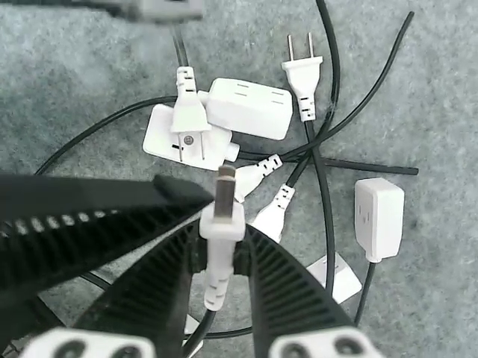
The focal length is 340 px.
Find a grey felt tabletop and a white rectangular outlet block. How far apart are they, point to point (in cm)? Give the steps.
Grey felt tabletop: pixel (83, 67), depth ≈ 20.7 cm
White rectangular outlet block: pixel (251, 111), depth ≈ 19.1 cm
Gap across the image ≈ 10.7 cm
Depth gap = 20.7 - 19.1 = 1.6 cm
Straight-line distance = √(gap across the image² + depth gap²) = √(10.7² + 1.6²) = 10.8 cm
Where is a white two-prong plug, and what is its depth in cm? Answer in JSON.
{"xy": [222, 218], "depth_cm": 12.4}
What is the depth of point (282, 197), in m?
0.22
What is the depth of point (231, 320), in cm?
25.4
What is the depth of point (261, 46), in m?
0.21
